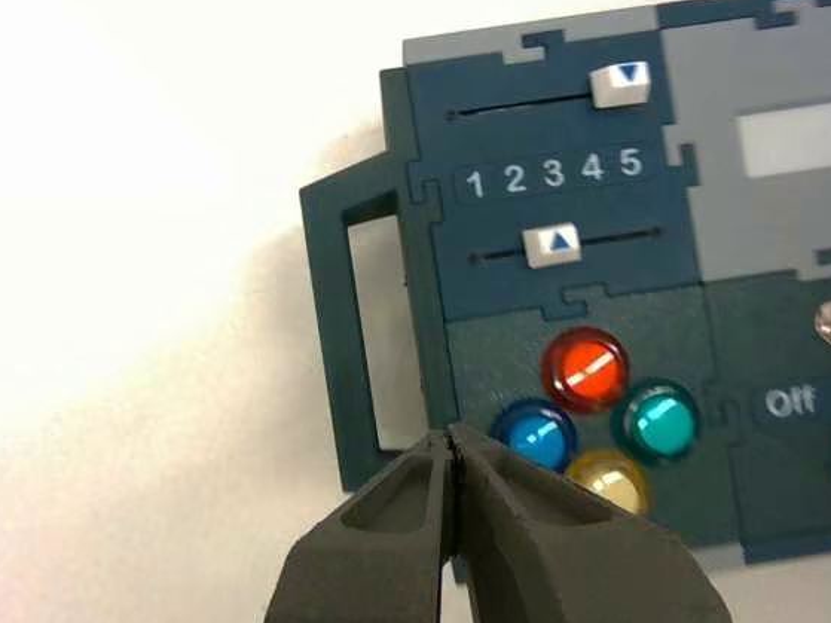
If the red button at column 584, row 356 is the target, which direction of camera turn would correct the aim, right or left?
right
If this photo were printed and then turned round through a full circle, which side would the red button at column 584, row 356 be on, left or right?
right
If the left and right halves of the photo were swapped, would the yellow button at column 602, row 470 end up in the right half?
no
